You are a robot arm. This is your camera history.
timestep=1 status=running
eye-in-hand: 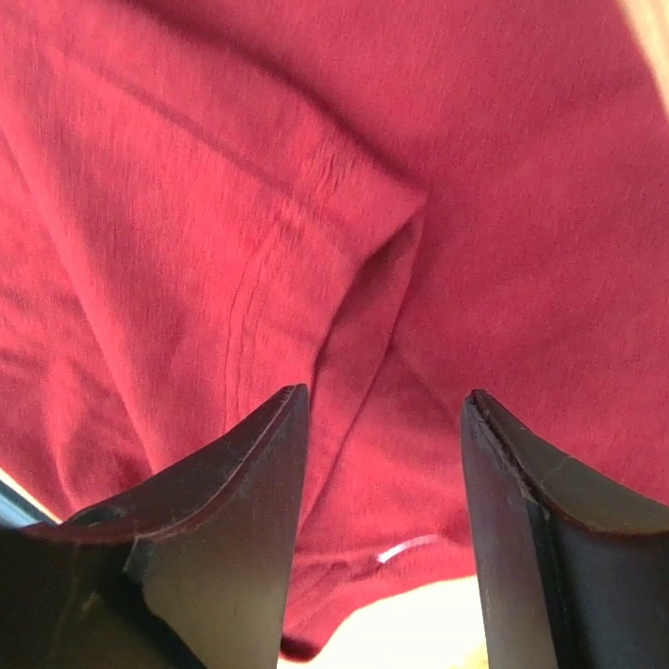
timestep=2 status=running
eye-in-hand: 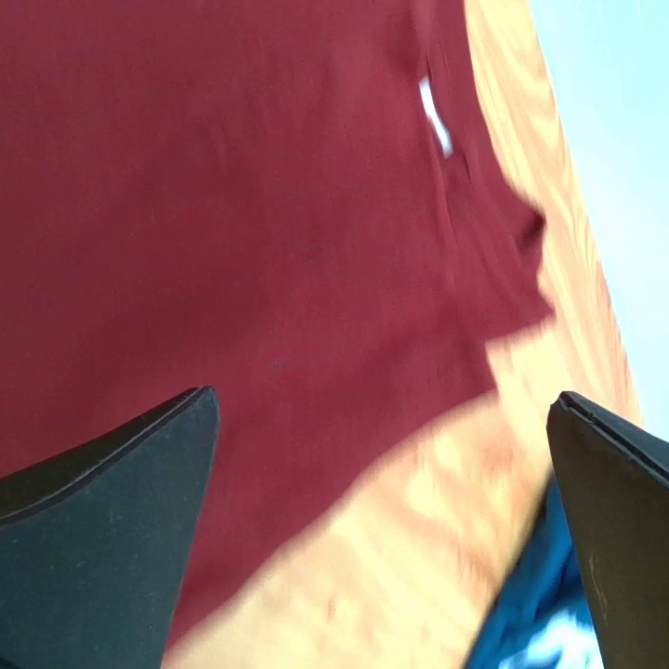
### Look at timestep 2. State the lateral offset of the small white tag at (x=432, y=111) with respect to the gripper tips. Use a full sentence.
Seen from the wrist camera, the small white tag at (x=432, y=111) is offset from the fingertips by 21mm right.

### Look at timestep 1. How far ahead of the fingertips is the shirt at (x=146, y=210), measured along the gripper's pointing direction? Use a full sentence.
The fingertips would draw even with the shirt at (x=146, y=210) after a forward move of 39mm.

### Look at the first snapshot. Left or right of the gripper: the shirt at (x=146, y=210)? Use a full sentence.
The lateral correction needed for the shirt at (x=146, y=210) is to the left.

